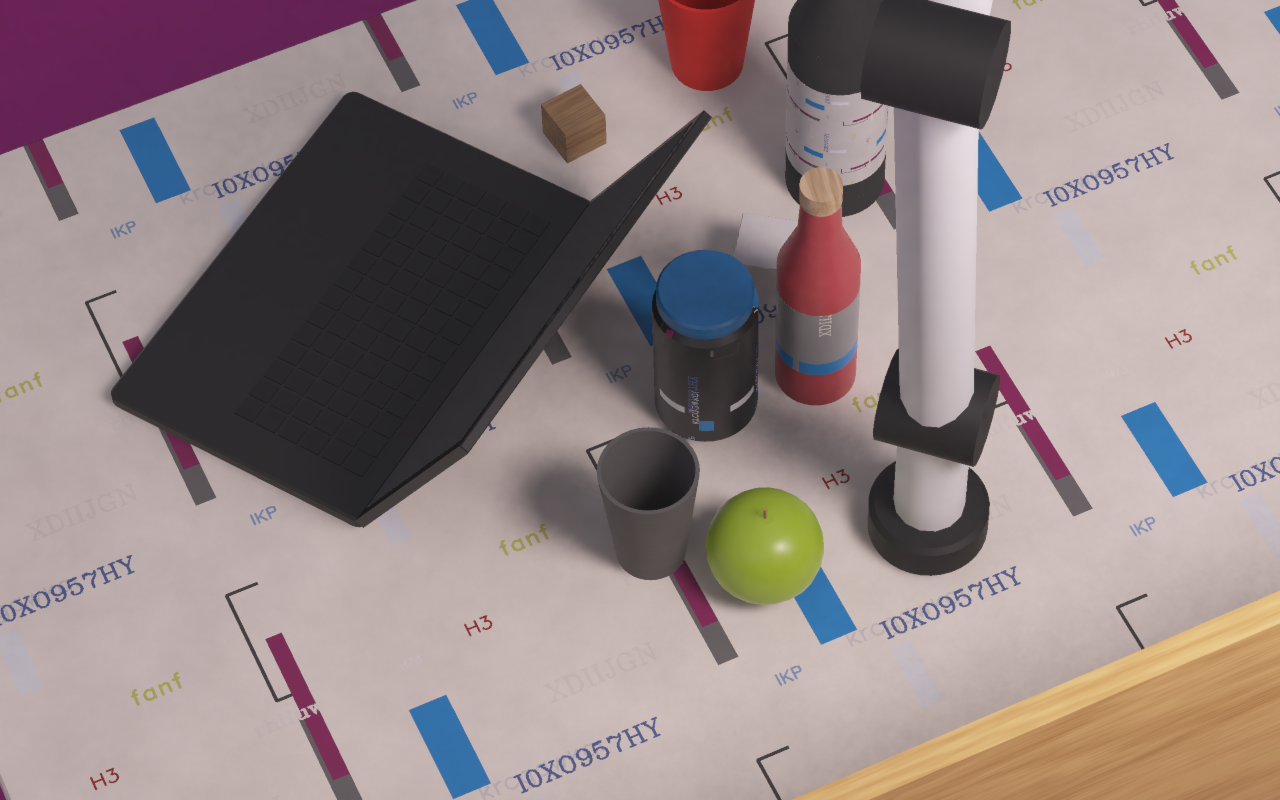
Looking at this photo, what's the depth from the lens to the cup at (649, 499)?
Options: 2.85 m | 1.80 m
2.85 m
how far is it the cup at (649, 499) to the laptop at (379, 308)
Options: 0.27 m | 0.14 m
0.27 m
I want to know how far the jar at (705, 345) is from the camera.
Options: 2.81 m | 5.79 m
2.81 m
